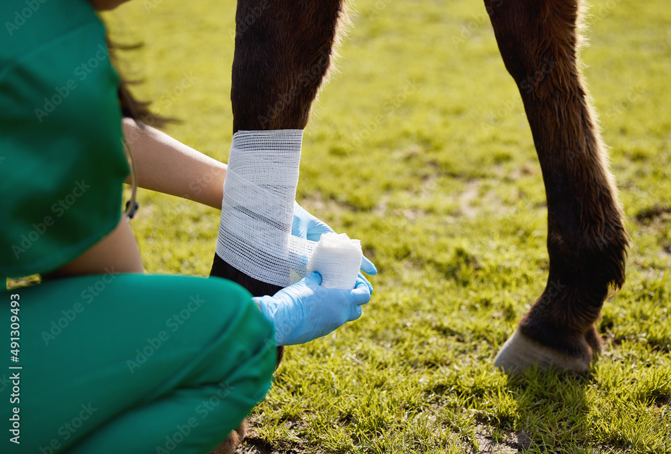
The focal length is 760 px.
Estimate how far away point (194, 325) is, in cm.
83.4
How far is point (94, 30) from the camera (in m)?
0.803
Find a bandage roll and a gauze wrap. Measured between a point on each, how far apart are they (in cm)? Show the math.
Bandage roll: at (336, 260), depth ≈ 97.9 cm
Gauze wrap: at (270, 213), depth ≈ 101.0 cm
Offset across the image ≈ 10.8 cm
Depth offset = 101.0 - 97.9 = 3.1 cm
Total distance = √(offset across the image² + depth offset²) = √(10.8² + 3.1²) = 11.2 cm
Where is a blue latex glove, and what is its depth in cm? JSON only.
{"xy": [311, 309], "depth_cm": 95.1}
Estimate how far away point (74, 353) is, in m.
0.809
